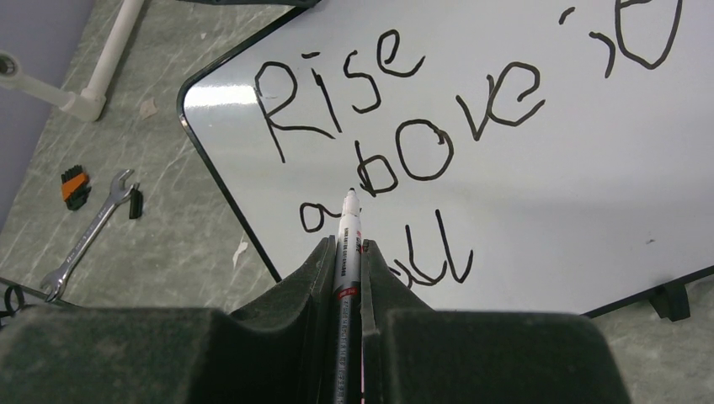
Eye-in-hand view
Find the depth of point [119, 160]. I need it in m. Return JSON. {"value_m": 0.561}
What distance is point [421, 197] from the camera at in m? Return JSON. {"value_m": 0.268}
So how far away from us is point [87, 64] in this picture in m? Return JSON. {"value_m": 0.662}
